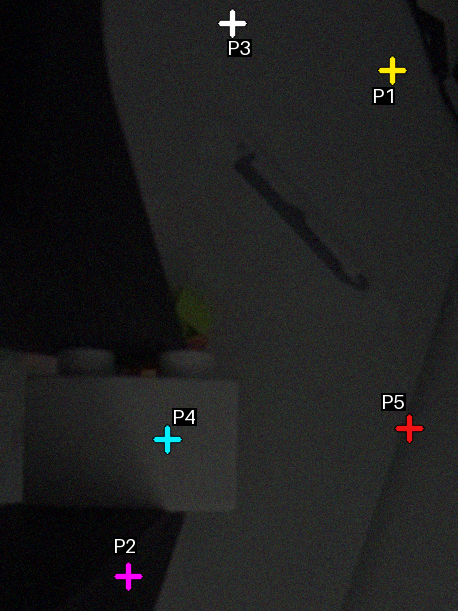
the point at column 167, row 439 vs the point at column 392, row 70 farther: The point at column 392, row 70.
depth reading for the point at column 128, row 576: 65 millimetres.
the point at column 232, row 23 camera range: 576 millimetres.
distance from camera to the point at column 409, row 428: 712 millimetres.
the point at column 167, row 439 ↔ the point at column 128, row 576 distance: 26 millimetres.
